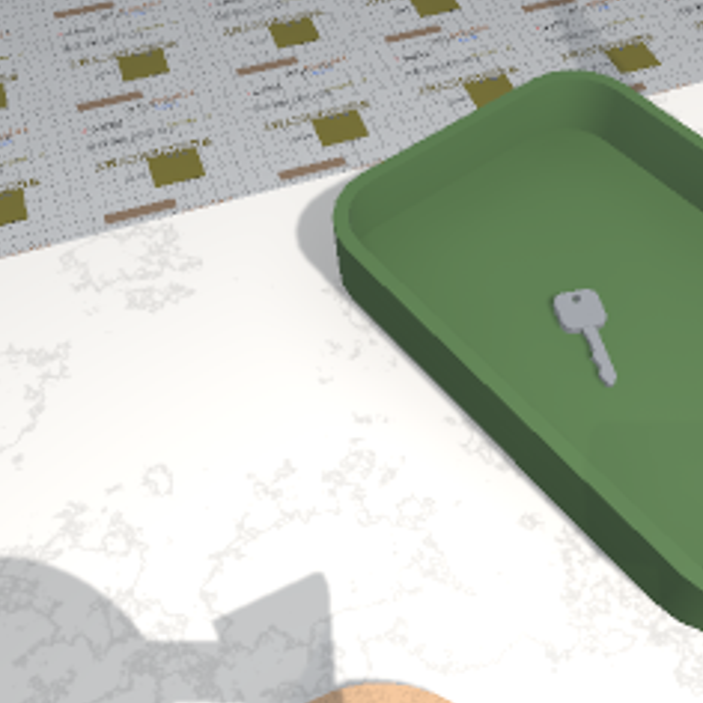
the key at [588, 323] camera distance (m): 0.28
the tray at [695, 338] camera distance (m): 0.28
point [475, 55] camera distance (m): 1.65
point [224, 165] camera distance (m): 1.50
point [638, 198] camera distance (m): 0.33
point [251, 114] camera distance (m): 1.58
